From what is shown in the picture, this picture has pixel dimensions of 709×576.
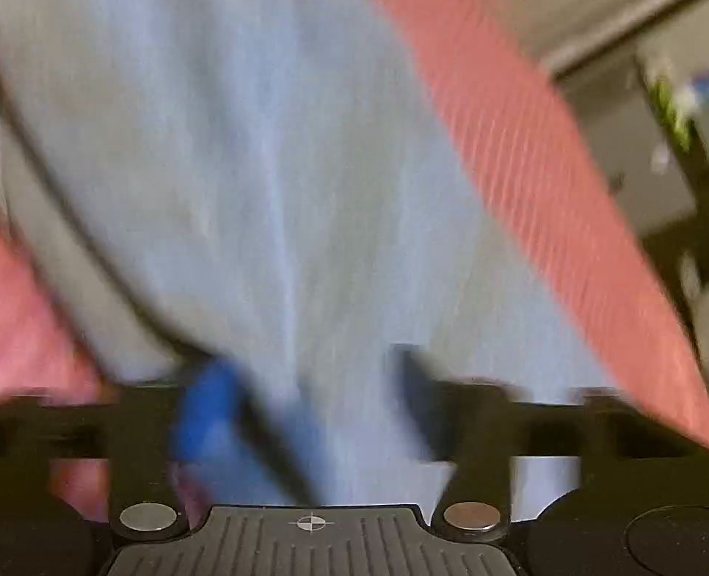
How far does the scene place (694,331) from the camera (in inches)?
56.90

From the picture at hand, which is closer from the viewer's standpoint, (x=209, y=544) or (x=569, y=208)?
(x=209, y=544)

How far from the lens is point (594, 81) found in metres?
1.45

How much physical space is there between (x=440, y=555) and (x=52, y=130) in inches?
5.31

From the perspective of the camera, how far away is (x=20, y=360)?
12.7 centimetres

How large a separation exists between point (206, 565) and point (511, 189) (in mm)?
375

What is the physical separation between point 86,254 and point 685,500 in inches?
5.67

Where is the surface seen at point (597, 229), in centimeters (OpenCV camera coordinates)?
(25.3, -5.5, 52.8)

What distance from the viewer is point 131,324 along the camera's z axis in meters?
0.14

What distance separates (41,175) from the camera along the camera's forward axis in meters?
0.13

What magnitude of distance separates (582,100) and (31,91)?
5.240 ft

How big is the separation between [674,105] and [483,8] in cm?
132.4

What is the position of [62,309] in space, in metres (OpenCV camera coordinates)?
(-0.081, 0.008, 0.137)

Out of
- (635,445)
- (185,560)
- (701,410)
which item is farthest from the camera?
(701,410)

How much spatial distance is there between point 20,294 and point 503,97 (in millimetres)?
421

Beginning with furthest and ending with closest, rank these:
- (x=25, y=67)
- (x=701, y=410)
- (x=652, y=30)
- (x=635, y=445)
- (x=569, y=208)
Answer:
(x=652, y=30) → (x=701, y=410) → (x=569, y=208) → (x=25, y=67) → (x=635, y=445)

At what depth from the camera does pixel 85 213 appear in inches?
5.15

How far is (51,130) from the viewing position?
0.13m

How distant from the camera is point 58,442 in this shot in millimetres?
77

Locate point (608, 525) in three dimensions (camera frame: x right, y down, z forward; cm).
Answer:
(3.3, 3.1, 6.1)

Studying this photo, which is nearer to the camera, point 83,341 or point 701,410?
point 83,341

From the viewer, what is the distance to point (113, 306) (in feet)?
0.45

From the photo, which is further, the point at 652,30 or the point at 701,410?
the point at 652,30
